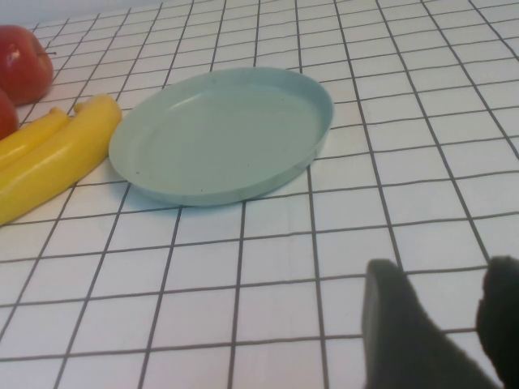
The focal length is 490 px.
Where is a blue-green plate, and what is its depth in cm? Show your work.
Location: (223, 134)
Opposite edges: (113, 166), (333, 109)
Size in the image = √((333 - 113)² + (166 - 109)²) = 227 px
Real size ≈ 18.9 cm
Depth = focal length × real size / size in the image = 490 × 18.9 / 227 = 40.8 cm
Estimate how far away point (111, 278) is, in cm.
33.2
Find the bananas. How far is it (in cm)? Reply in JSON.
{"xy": [49, 158], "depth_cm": 39.8}
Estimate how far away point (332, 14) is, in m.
0.622
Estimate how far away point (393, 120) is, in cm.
41.8
